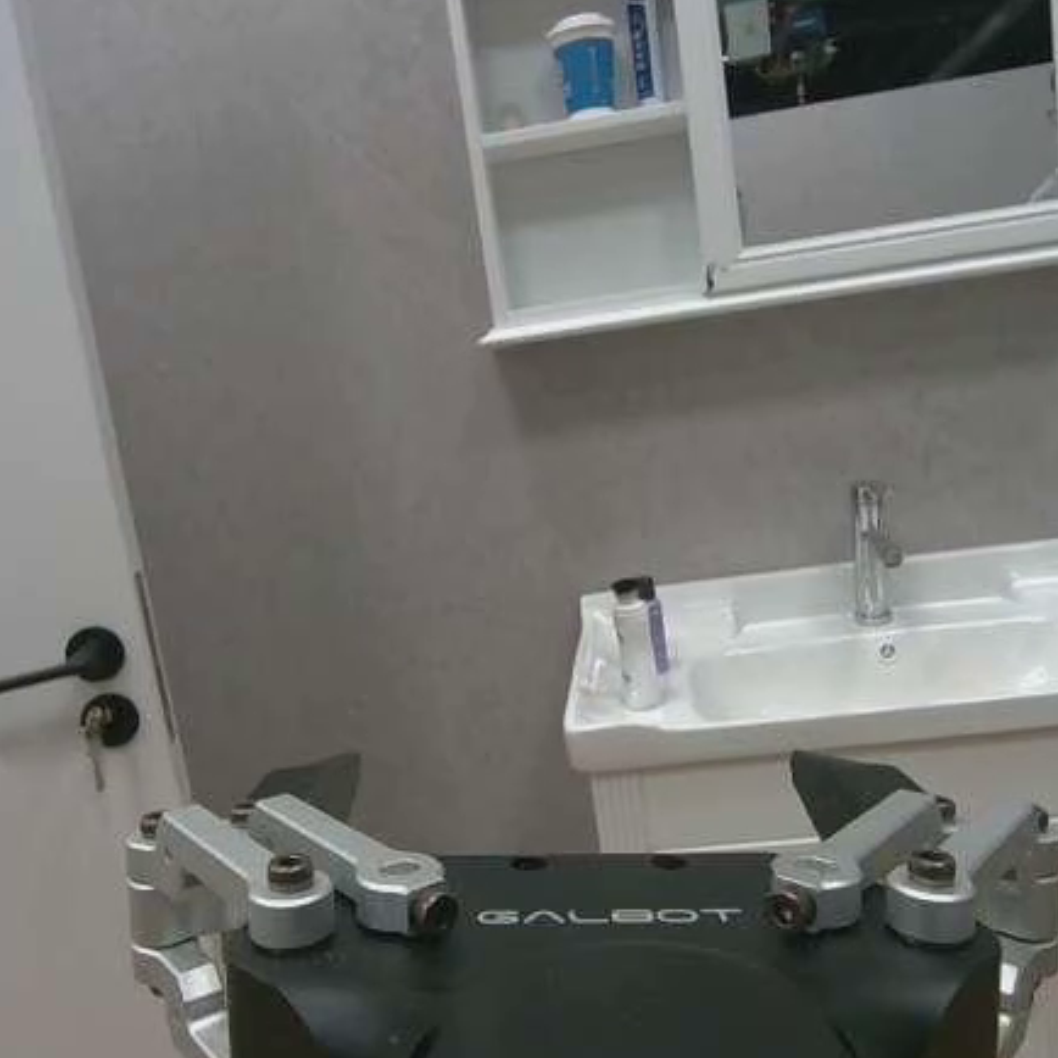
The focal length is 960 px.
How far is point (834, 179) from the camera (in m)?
1.169
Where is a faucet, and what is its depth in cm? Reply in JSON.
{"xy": [866, 554], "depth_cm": 124.0}
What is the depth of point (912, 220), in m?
1.172
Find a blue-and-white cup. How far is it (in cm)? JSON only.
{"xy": [586, 64], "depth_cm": 117.0}
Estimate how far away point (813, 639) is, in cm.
119.5
